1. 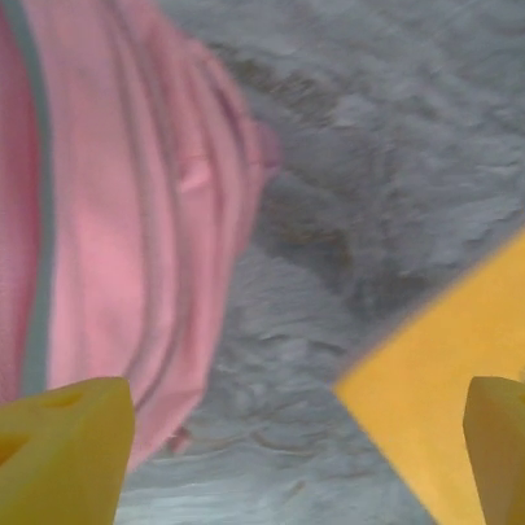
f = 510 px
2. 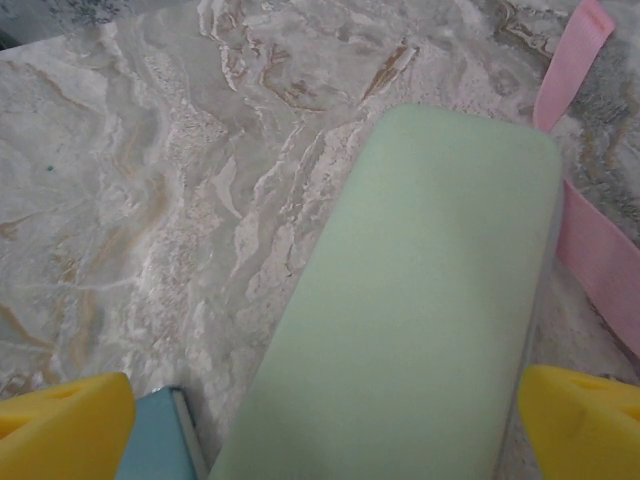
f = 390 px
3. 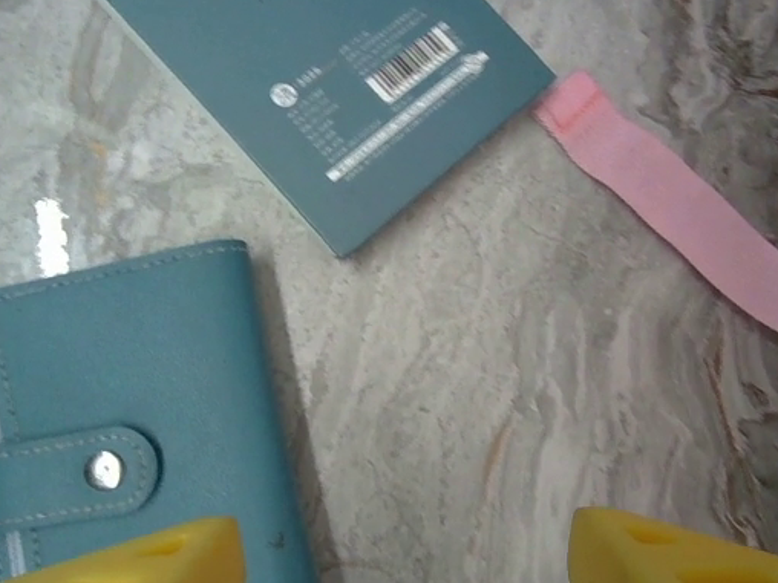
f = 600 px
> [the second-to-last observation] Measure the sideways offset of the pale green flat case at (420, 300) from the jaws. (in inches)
Right 1.1 inches.
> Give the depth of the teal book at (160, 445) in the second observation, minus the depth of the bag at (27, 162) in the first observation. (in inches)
-1.8 inches.
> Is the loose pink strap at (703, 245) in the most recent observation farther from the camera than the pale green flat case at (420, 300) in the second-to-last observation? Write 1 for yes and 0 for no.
1
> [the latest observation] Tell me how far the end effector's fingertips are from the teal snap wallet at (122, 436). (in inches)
About 3.5 inches.
